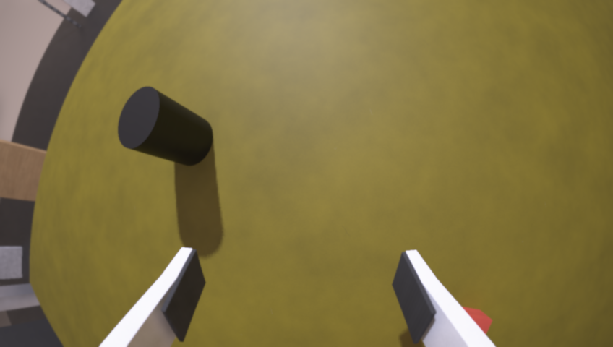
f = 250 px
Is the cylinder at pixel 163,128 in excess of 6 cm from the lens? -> yes
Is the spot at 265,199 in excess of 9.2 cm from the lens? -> yes
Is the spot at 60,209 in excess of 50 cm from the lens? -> no
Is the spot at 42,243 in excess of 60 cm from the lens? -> no
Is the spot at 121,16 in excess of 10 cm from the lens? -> yes
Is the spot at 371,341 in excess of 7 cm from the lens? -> yes
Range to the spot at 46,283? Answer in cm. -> The spot at 46,283 sits about 25.6 cm away.
